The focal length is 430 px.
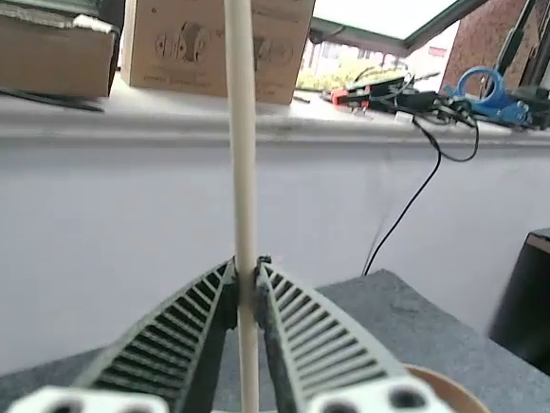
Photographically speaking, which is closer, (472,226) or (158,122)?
(158,122)

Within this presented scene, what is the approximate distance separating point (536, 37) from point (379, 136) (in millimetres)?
866

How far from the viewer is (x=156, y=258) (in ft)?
1.44

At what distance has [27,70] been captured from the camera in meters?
0.28

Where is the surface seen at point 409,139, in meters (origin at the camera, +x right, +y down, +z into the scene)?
(0.175, -0.088, 0.571)

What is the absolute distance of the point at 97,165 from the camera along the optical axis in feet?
1.17

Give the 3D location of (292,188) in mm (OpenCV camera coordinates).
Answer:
(20, -21, 500)

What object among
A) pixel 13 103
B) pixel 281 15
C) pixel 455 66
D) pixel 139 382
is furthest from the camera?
pixel 455 66

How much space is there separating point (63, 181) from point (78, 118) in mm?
59

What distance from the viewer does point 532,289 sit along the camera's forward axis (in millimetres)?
1027

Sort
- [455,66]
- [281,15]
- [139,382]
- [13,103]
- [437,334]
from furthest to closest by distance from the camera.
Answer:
[455,66] → [437,334] → [281,15] → [13,103] → [139,382]

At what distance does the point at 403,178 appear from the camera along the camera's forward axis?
61.8 cm

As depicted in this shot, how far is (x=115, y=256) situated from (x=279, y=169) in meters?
0.19

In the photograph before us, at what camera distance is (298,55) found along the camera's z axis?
45.9 centimetres

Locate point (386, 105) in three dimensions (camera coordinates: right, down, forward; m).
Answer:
(0.154, -0.139, 0.602)

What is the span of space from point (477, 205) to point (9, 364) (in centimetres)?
72.1

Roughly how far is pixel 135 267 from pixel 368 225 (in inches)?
13.37

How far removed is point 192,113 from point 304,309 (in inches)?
12.04

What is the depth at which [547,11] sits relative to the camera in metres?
1.09

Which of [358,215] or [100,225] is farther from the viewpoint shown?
[358,215]

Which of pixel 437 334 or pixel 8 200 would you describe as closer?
pixel 8 200

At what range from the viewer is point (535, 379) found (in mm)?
552

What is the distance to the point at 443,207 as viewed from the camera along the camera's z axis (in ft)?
2.33
